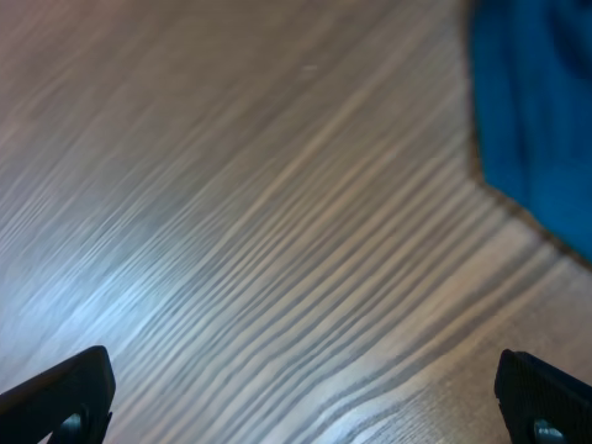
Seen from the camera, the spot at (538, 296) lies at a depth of 215 mm.
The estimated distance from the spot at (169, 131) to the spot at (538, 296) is 222 mm.
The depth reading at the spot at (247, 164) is 218 mm.
